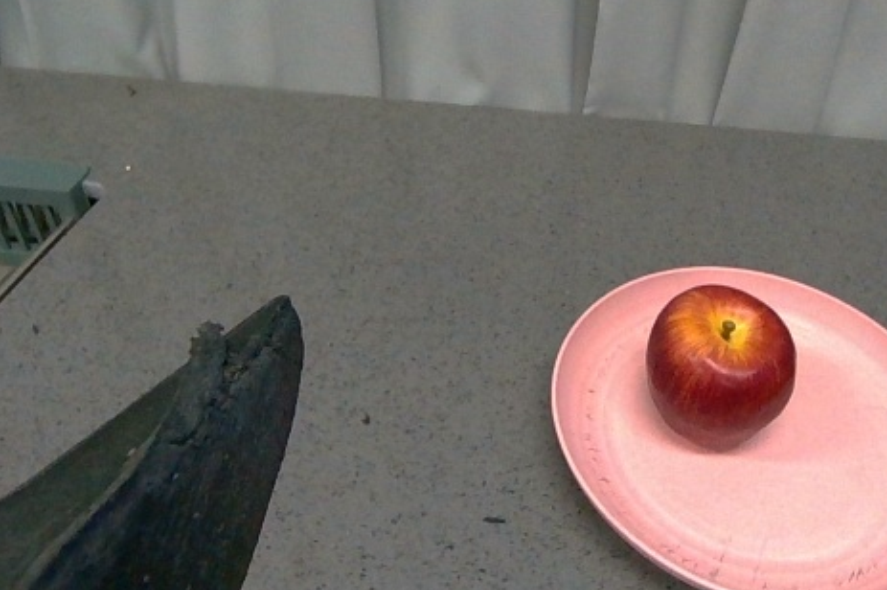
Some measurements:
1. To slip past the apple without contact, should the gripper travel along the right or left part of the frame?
Left
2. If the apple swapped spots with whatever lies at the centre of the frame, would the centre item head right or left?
Right
